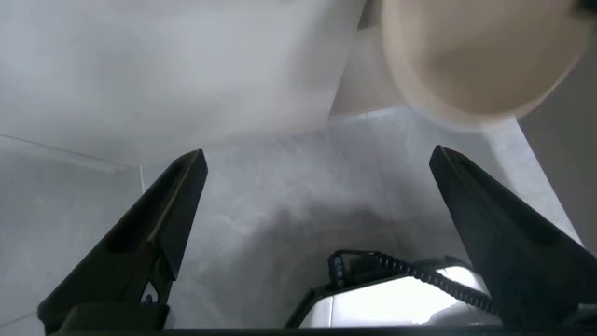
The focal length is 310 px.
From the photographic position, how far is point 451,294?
1.473 feet

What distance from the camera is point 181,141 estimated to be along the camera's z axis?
53.6 cm

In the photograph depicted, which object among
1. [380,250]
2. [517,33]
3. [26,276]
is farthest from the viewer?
[380,250]

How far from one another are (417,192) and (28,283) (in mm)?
732

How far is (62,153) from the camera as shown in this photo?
45.4cm

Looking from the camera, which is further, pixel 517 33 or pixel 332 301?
pixel 332 301

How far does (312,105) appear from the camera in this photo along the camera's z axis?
0.490 m

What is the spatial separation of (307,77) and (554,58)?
9.61 inches

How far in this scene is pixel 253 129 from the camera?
0.552 metres

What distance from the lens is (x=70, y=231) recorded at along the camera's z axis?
466 mm

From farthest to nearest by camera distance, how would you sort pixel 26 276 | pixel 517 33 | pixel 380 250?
pixel 380 250 > pixel 26 276 > pixel 517 33

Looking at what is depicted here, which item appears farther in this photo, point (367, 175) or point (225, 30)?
point (367, 175)

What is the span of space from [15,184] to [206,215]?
14.71 inches

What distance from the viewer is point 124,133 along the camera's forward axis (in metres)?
0.446

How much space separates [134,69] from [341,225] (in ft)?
1.817

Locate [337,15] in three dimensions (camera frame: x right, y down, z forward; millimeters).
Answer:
(35, -142, 275)

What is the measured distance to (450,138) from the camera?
76.0 cm

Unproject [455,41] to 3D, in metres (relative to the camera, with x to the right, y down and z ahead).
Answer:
(0.140, -0.116, 0.269)

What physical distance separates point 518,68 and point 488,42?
35 mm

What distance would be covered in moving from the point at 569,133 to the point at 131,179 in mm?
868

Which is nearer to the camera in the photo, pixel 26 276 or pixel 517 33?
pixel 517 33

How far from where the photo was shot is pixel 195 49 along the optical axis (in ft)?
0.924

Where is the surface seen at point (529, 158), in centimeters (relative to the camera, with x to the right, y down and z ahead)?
(57.6, -3.5, 75.4)
